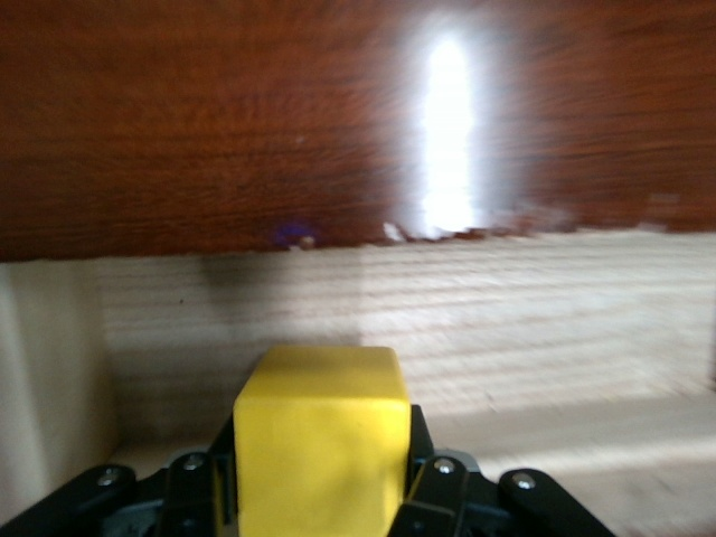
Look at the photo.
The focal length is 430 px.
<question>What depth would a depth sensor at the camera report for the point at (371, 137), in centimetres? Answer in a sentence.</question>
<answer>It's roughly 10.1 cm from the lens.</answer>
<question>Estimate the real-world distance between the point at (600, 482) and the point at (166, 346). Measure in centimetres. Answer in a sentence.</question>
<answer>That's roughly 18.7 cm.</answer>
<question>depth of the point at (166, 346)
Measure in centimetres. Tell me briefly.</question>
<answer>About 18.9 cm from the camera.</answer>
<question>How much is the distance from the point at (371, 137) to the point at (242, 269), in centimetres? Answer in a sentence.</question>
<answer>I'd say 10.7 cm.</answer>
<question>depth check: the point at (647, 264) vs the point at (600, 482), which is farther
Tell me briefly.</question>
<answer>Probably the point at (647, 264).</answer>
